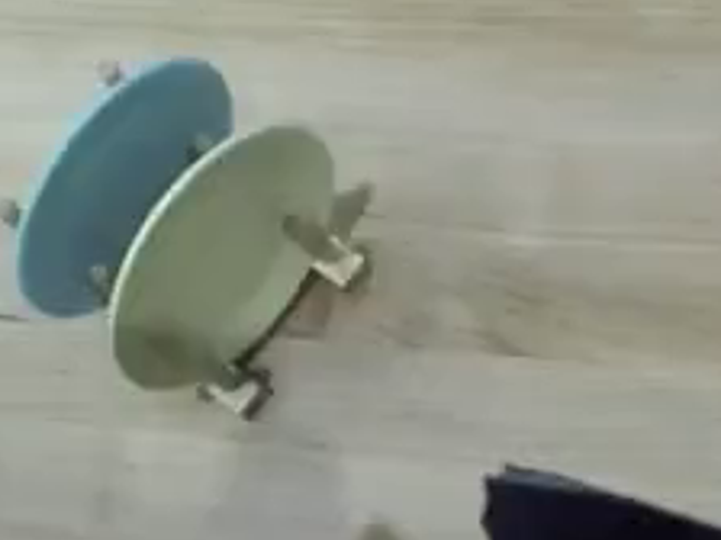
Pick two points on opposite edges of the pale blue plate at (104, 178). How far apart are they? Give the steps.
Actual size ~ 10.6 cm
Opposite edges: (23, 297), (197, 62)
Size in the image = sqrt((197 - 23)**2 + (297 - 62)**2) = 292 px
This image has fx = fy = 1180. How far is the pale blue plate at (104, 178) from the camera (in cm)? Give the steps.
Distance = focal length * actual size / size in the image = 1180 * 10.6 / 292 = 42.8 cm
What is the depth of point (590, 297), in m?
0.472
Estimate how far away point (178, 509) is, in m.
0.498
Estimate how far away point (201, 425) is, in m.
0.502
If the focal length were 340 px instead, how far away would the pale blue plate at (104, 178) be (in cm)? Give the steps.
Distance = focal length * actual size / size in the image = 340 * 10.6 / 292 = 12.3 cm
